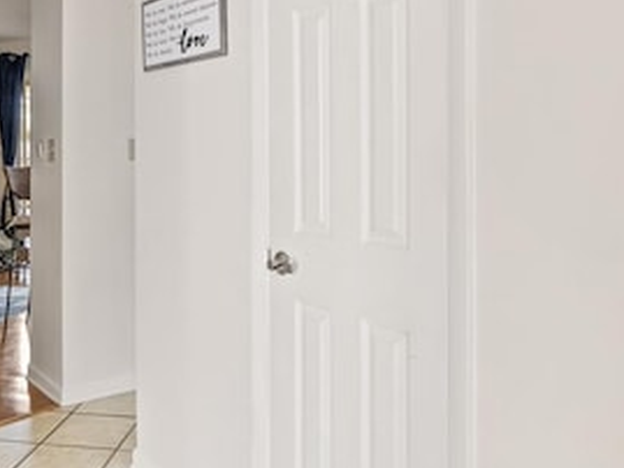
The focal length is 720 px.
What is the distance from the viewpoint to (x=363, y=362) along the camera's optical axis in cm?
187

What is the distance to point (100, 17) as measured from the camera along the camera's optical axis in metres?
3.50

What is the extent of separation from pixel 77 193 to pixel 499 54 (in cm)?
261

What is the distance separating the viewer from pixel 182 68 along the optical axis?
2.43 m

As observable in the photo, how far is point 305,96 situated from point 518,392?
0.92 meters

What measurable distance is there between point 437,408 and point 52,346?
8.41 ft

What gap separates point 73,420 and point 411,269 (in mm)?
2297

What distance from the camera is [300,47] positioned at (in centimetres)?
194

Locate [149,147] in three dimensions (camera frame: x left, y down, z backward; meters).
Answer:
(0.62, -0.33, -2.66)

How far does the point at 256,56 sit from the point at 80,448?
1933 millimetres

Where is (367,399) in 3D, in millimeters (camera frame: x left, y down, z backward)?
(-127, 400, -1866)

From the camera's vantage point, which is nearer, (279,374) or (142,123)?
(279,374)

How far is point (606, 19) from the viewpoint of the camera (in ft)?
4.19

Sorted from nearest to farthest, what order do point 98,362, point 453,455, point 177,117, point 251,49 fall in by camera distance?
point 453,455
point 251,49
point 177,117
point 98,362

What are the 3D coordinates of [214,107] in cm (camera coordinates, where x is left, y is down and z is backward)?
(32, -41, -230)

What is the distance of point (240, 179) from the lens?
2.21 metres

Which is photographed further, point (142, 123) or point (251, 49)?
point (142, 123)

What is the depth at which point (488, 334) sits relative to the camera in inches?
59.8

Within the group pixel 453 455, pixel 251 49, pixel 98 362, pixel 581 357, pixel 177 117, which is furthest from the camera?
pixel 98 362

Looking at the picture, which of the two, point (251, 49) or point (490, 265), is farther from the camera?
point (251, 49)

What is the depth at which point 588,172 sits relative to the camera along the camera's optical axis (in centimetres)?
133

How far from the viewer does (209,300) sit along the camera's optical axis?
2.40 metres

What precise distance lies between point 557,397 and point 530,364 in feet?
0.24
